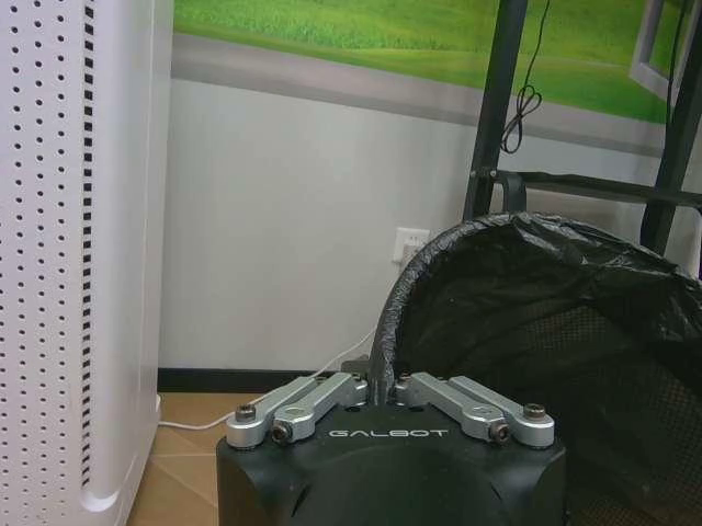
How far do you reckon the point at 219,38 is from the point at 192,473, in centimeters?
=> 83.1cm.
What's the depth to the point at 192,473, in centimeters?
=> 75.4cm.
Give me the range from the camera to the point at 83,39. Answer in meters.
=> 0.382m.
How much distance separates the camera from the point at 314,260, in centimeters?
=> 101.3cm.
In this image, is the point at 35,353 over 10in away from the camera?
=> Yes.
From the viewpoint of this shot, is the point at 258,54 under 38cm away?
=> No.
